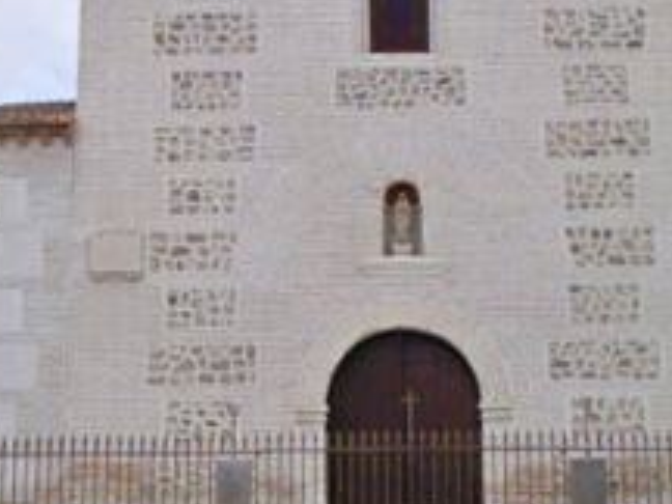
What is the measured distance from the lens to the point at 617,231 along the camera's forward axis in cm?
1583

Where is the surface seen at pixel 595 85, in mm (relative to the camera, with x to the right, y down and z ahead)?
(2805, -1797, 16272)

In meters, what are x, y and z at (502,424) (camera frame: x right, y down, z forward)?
(1.68, 1.73, 15.33)

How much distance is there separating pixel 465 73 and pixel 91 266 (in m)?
4.46

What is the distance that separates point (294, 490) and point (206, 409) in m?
1.26

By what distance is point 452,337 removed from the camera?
15582 mm

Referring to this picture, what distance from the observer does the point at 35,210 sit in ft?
53.0

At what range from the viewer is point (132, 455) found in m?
15.0

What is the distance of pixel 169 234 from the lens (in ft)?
52.7

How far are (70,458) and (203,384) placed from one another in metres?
1.62

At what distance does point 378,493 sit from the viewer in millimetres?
15287

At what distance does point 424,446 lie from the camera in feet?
47.2

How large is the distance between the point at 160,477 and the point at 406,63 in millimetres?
5101

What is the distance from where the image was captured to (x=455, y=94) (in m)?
16.3

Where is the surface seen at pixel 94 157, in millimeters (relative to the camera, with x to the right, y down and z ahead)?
(-2547, -1013, 16269)

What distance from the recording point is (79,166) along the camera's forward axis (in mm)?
16247
